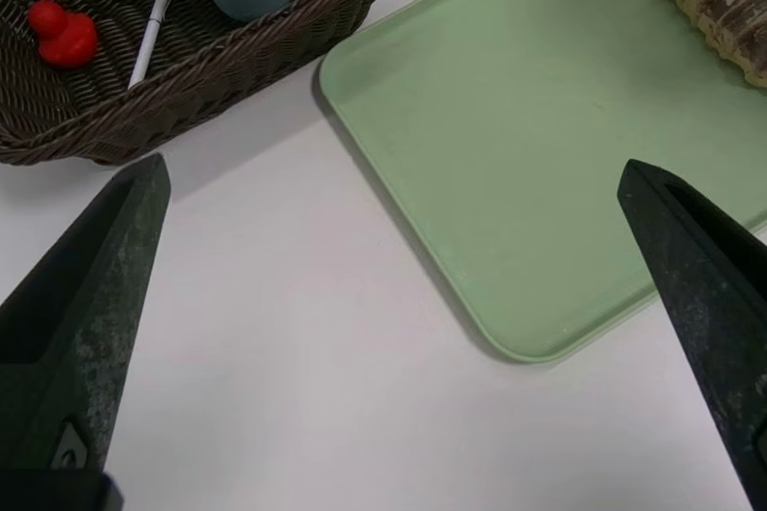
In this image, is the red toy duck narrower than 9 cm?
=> Yes.
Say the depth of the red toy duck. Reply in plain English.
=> I'd say 45.6 cm.
